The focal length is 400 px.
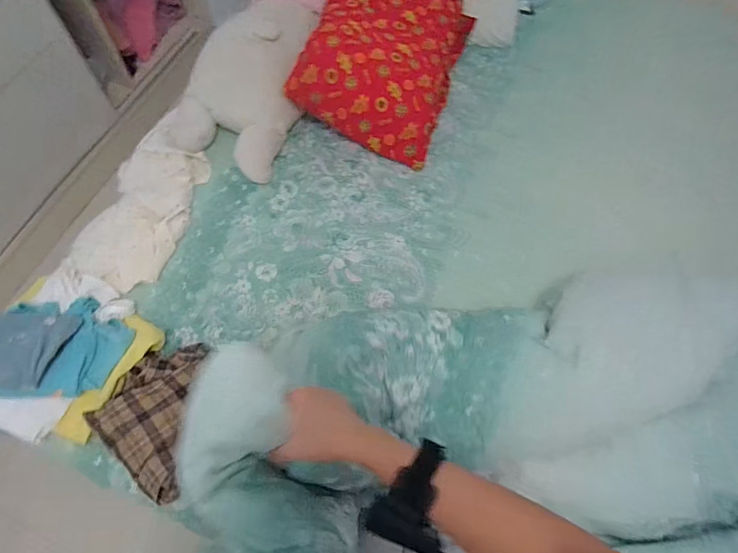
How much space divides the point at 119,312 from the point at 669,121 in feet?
5.19

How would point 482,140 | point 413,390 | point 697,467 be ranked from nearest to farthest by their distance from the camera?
point 413,390, point 697,467, point 482,140

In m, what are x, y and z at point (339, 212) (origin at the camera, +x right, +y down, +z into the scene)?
(-0.081, -0.163, 1.030)

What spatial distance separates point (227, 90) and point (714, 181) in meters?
1.35

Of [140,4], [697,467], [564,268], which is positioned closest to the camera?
[697,467]

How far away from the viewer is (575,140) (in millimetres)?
1216

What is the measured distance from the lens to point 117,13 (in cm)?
168.8

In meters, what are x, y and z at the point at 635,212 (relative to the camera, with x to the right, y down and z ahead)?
(0.673, -0.163, 1.115)

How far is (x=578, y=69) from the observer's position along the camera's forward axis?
51.20 inches

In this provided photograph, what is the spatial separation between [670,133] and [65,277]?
1.66 m

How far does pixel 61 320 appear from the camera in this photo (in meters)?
0.75

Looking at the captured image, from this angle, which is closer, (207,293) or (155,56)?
(207,293)

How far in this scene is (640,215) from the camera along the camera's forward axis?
3.674 feet

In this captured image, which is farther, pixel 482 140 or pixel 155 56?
pixel 155 56

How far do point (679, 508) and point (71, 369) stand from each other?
1.13 metres

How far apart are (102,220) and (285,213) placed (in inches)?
17.41

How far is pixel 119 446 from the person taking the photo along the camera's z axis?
2.213 ft

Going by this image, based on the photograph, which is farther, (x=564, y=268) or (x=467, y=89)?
(x=467, y=89)

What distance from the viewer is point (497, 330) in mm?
772

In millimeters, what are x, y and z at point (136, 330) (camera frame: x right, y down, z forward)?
(-497, 116, 809)

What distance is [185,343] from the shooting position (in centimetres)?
84.0

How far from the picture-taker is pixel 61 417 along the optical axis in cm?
71.6

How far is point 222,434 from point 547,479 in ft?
1.87
